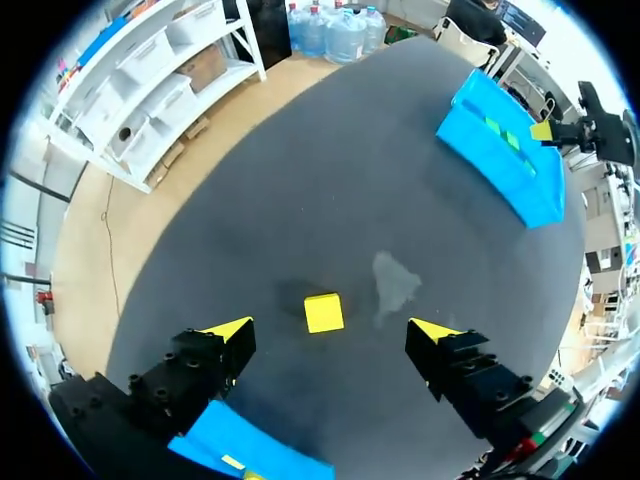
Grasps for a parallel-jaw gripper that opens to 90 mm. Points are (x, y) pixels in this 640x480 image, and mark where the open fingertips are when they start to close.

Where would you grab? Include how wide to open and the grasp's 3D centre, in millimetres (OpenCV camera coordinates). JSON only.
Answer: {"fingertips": [[297, 314], [350, 306]], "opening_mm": 53, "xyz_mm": [-6, 64, 198]}

